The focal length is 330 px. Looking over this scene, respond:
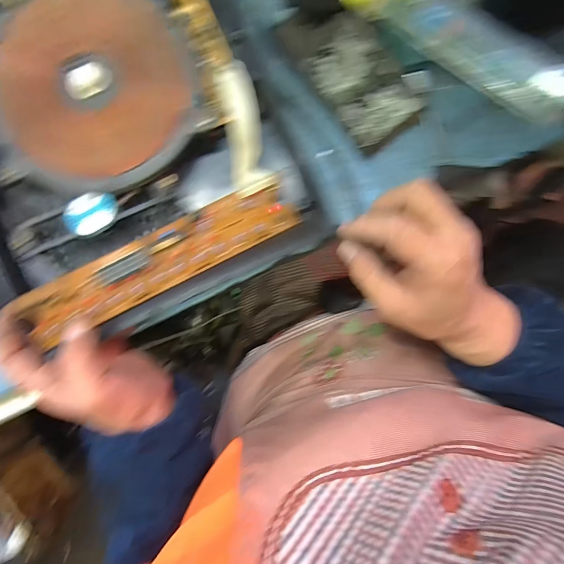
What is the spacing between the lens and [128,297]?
29.4 cm

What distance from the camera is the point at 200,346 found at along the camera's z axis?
1.196m

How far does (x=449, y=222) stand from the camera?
229mm

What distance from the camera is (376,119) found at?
313 mm

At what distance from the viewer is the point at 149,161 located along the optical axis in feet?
0.947

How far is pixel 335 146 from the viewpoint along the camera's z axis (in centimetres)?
32.6

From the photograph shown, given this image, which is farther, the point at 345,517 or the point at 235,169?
the point at 235,169

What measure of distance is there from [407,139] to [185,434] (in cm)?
34.9

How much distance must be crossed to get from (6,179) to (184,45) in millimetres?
195

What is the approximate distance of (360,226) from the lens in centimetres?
24.2

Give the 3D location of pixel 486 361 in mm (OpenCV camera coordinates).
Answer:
(174, 67, 276)

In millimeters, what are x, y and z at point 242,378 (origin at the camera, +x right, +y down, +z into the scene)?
(-51, 126, 429)

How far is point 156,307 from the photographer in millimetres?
314

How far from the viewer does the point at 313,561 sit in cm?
16.7

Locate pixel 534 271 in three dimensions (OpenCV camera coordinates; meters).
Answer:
(0.418, -0.017, 0.541)

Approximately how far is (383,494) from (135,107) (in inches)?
13.56

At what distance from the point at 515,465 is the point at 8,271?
0.415m

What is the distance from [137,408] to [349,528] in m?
0.199

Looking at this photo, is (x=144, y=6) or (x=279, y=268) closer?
(x=144, y=6)

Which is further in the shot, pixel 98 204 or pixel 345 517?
pixel 98 204

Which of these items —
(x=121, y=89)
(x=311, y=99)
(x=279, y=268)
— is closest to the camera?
(x=121, y=89)

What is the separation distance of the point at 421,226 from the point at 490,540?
0.178m

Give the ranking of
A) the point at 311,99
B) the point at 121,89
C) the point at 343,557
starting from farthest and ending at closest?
the point at 311,99
the point at 121,89
the point at 343,557
